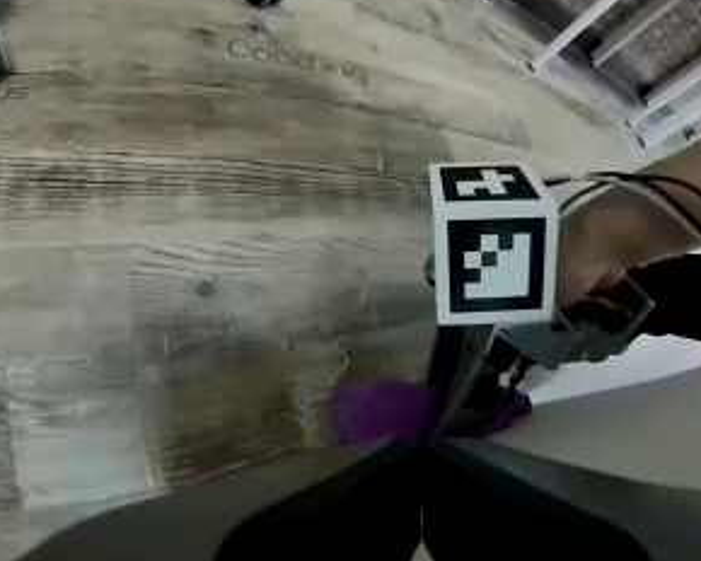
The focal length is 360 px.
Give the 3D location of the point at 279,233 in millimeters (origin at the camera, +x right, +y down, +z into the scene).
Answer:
(-71, -47, 366)

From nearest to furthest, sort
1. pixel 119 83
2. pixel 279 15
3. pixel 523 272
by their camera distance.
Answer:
pixel 523 272
pixel 119 83
pixel 279 15

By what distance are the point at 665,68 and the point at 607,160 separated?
1326mm

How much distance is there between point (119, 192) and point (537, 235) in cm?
34.2

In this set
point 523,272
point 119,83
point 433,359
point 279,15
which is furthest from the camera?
point 279,15

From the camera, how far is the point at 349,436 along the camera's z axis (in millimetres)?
310

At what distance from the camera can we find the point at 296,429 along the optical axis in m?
0.31

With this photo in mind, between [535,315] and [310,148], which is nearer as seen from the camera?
[535,315]

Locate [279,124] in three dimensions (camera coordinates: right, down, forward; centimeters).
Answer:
(-8.7, -18.1, 41.2)

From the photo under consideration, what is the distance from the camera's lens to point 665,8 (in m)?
0.93

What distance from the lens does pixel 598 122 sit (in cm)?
95.5

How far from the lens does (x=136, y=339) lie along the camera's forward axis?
0.921 ft

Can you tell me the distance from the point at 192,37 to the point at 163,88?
0.10 m

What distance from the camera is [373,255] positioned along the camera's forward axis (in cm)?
40.3

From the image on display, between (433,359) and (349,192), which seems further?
(349,192)

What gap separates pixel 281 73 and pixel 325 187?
0.18 m

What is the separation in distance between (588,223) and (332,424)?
0.864ft

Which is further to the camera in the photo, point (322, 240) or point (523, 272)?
point (322, 240)

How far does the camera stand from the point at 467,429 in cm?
25.1

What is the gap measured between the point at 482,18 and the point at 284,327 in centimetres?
99.3

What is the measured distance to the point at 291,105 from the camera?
16.92 inches

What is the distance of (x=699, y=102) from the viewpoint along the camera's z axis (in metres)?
0.94

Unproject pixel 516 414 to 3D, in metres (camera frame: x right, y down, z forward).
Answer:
(0.130, 0.111, 0.267)
